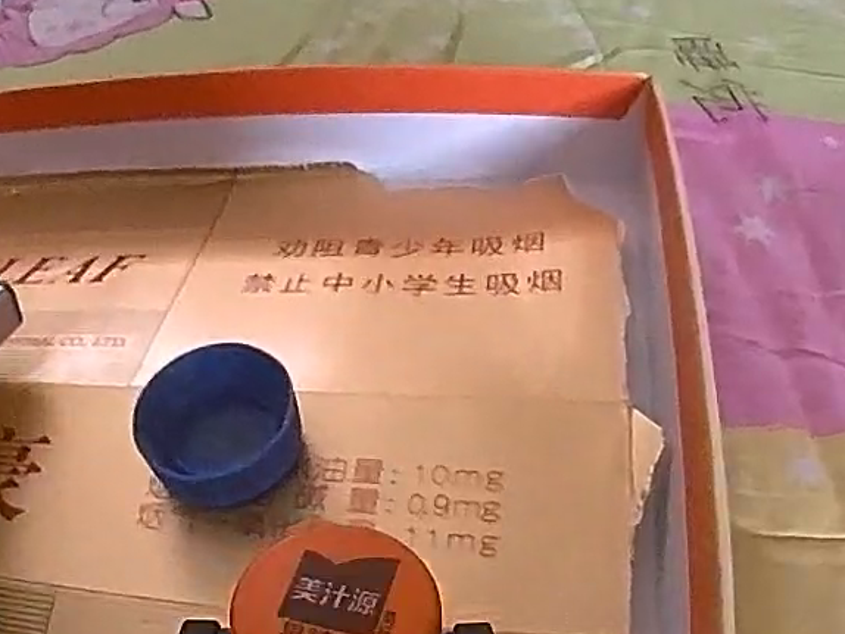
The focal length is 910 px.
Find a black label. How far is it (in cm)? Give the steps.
Position in the image: (334, 596)
Edges: (290, 581), (388, 601)
Span in pixels = sqrt((388 - 290)**2 + (601 - 581)**2) = 100 px
Real span ~ 1.4 cm
Distance = focal length * real span / span in pixels = 910 * 1.4 / 100 = 12.7 cm
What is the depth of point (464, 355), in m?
0.18
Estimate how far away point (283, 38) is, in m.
0.31
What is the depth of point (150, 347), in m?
0.20
